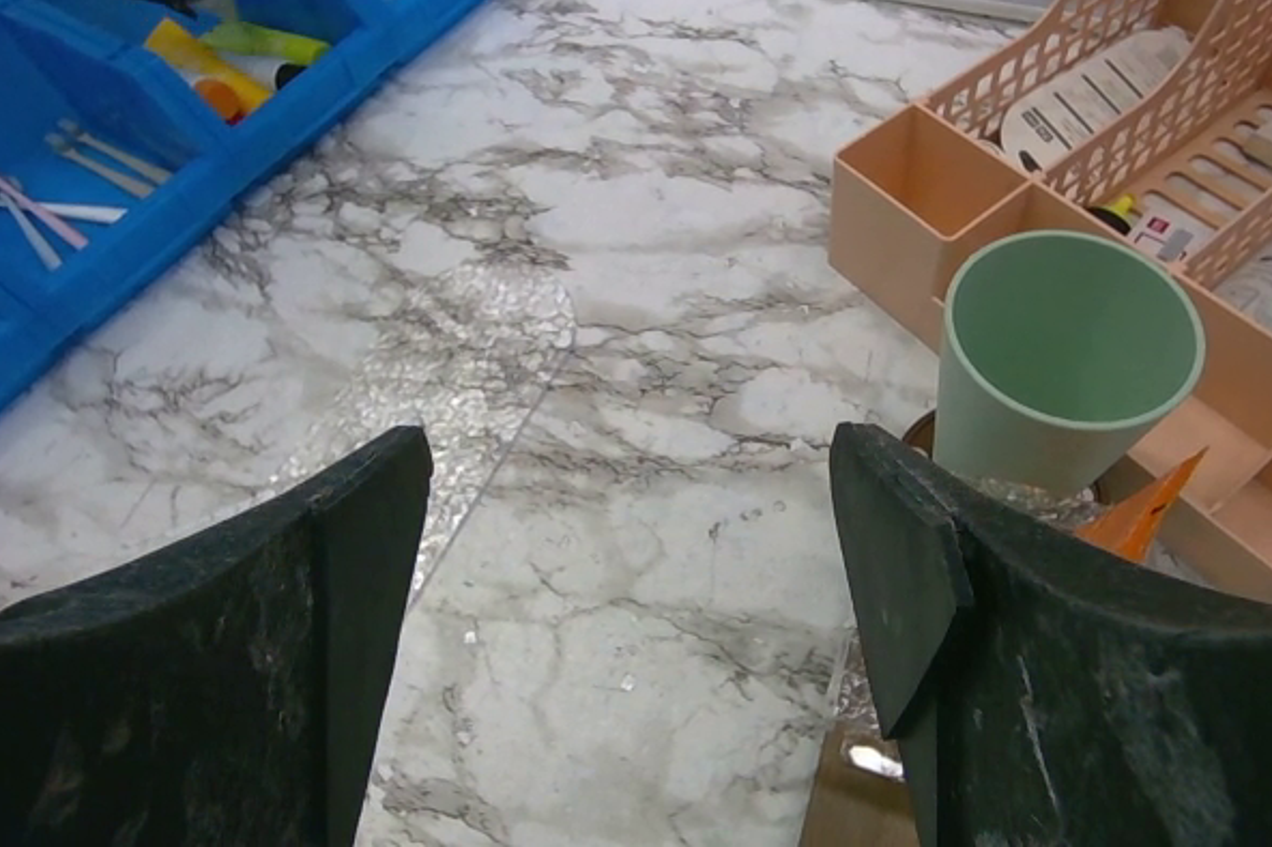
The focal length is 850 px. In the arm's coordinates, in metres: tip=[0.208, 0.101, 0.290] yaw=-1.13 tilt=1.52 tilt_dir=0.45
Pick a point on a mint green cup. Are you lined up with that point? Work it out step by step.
Mint green cup: at (1073, 347)
Going straight down, the gripper lands at: (719, 751)
Offset right in the image ≈ 0.162 m
Offset up in the image ≈ 0.132 m
Image right, in the arm's axes = (cos(yaw), sin(yaw)) = (cos(-1.13), sin(-1.13)) = (0.427, -0.904)
Image up, in the arm's axes = (-sin(yaw), cos(yaw)) = (0.904, 0.427)
Move = offset right * image right + offset up * image up = 0.162 * (0.427, -0.904) + 0.132 * (0.904, 0.427) = (0.189, -0.090) m
New position = tip + move = (0.208, 0.101) + (0.189, -0.090) = (0.397, 0.011) m
Length of the move = sqrt(0.189^2 + (-0.090)^2) = 0.209 m
Lined up (within 0.02 m)? 0.209 >= 0.02, so no
